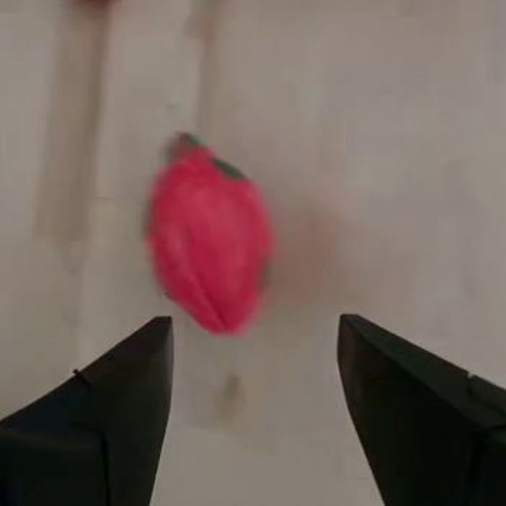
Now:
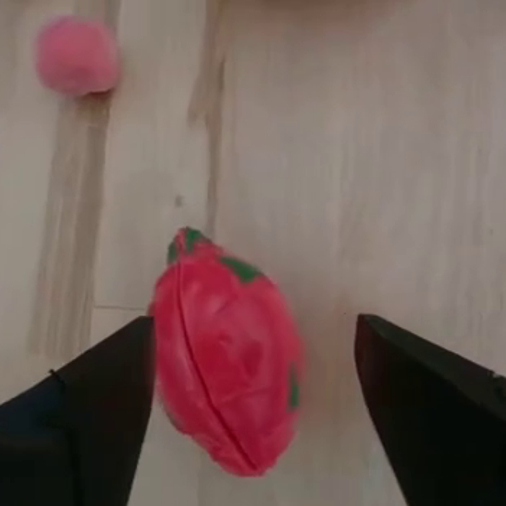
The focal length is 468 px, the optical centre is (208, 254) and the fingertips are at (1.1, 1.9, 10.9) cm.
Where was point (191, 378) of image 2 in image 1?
[183, 262]
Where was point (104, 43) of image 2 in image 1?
out of view
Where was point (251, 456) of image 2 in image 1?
[226, 320]
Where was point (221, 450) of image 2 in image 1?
[201, 313]
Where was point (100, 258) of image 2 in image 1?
[101, 156]
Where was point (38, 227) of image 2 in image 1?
[42, 123]
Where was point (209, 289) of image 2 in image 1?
[202, 188]
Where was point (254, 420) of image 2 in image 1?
[230, 292]
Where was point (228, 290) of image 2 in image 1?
[218, 192]
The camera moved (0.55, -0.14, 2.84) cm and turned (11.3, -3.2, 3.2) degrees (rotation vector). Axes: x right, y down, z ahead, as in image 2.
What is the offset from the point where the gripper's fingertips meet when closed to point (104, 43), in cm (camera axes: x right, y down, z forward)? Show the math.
Match in image 1: out of view, so can't triangulate
Estimated depth ≈ 18.2 cm
Right of the camera = (x − centre x) × depth / focal length = (104 − 208) × 18.2 / 468 = -4.0 cm
Down from the camera = (y − centre y) × depth / focal length = (43 − 254) × 18.2 / 468 = -8.2 cm
Offset = (right, down, depth) − fingertips = (-4.0, -8.2, 18.2) − (1.1, 1.9, 10.9) = (-5.1, -10.1, 7.3) cm
Between the fingers? no
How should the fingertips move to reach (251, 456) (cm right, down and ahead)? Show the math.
Match in image 1: (226, 320)
Lens distortion: small
With the camera's turn undone = (226, 320) rotated by (-11.3, 3.2, -3.2) degrees = (260, 417)
Parallax in y = 417 − 456 = -39 px
Pixels from centre = 417 − 254 = 163 px
Depth = (focal length × move down − pixels from centre × move ahead) / parallax = (468 × (-0.14) − 163 × 2.84) / (-39) = (-65.52 − 462.92) / (-39) = -528.44 / (-39) = 13.5 cm
Right of the camera = (x − centre x) × depth / focal length = (251 − 208) × 13.5 / 468 = 1.2 cm
Down from the camera = (y − centre y) × depth / focal length = (456 − 254) × 13.5 / 468 = 5.8 cm
Offset = (right, down, depth) − fingertips = (1.2, 5.8, 13.5) − (1.1, 1.9, 10.9) = (0.1, 3.9, 2.6) cm
Between the fingers? no
